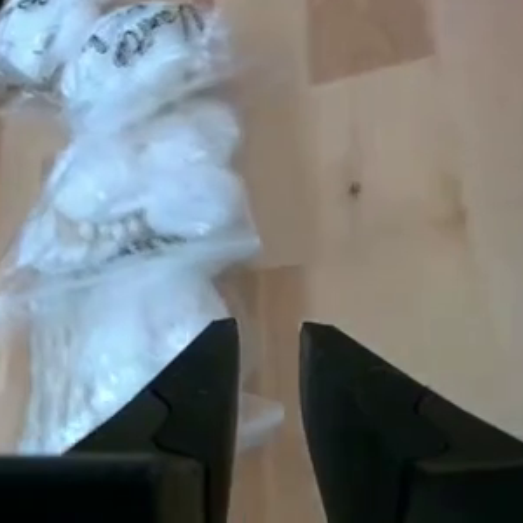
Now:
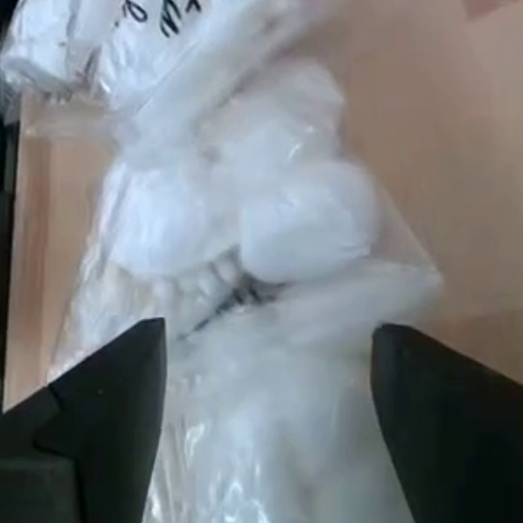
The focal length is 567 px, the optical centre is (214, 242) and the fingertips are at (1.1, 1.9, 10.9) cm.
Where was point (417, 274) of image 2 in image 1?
[249, 239]
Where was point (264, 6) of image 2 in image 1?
[186, 62]
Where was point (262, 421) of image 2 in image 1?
[136, 329]
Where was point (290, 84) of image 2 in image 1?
[203, 115]
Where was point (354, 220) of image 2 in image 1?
[226, 204]
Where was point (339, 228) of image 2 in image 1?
[216, 208]
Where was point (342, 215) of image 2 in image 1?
[219, 200]
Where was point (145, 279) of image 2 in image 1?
[75, 222]
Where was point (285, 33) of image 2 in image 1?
[198, 82]
